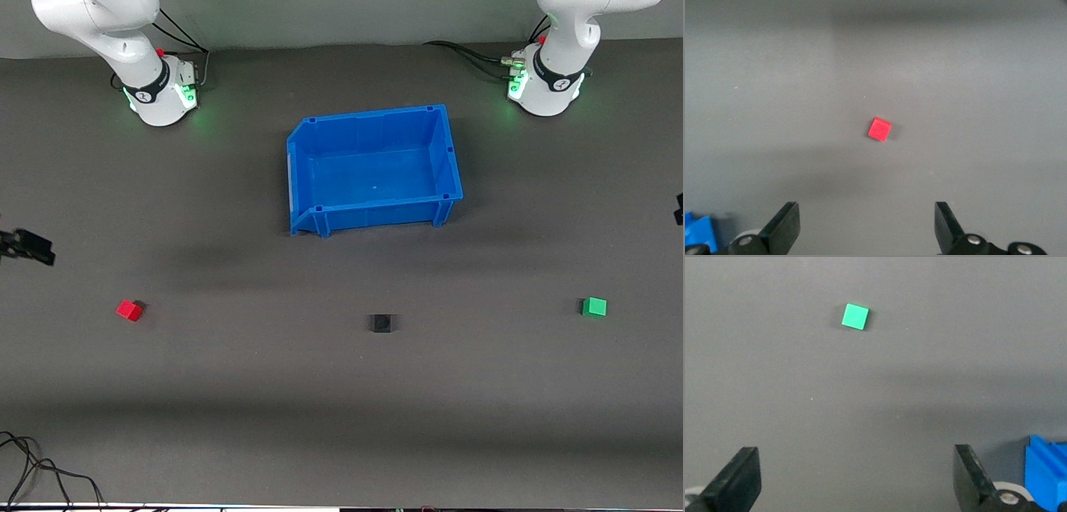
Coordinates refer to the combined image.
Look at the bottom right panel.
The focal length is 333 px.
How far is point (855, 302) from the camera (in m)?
0.57
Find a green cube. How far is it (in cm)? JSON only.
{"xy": [855, 316], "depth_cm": 56.5}
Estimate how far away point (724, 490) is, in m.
0.12
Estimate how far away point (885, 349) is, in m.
0.58
